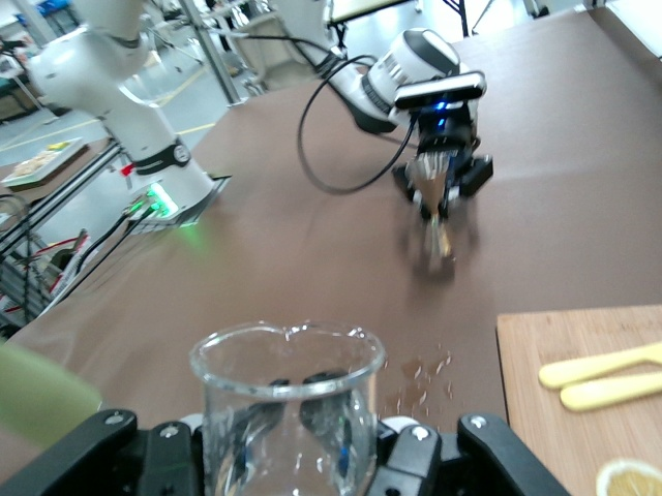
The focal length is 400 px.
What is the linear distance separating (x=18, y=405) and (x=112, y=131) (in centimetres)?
60.0

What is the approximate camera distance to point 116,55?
0.73 meters

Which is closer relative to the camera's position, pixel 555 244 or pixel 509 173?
pixel 555 244

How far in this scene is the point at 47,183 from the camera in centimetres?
157.2

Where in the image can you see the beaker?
(289,408)

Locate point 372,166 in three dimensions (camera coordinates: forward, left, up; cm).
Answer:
(82.0, -8.0, 17.0)

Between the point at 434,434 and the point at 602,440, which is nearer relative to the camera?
the point at 434,434

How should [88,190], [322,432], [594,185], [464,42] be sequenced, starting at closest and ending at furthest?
1. [322,432]
2. [594,185]
3. [464,42]
4. [88,190]

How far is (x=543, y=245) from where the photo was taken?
20.63 inches

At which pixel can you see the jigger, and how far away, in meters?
(434, 186), 0.487 meters

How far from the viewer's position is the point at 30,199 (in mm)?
1497

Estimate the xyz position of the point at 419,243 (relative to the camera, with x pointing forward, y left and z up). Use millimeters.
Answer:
(606, -130, 10)

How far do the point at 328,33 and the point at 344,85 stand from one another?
9.7 centimetres

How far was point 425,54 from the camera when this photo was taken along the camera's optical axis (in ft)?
1.79

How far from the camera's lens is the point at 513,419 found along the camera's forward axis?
0.36 meters

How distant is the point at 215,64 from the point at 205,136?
0.972 feet

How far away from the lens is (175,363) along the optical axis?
0.58 metres

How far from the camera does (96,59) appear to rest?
2.289 ft

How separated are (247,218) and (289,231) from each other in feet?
0.44
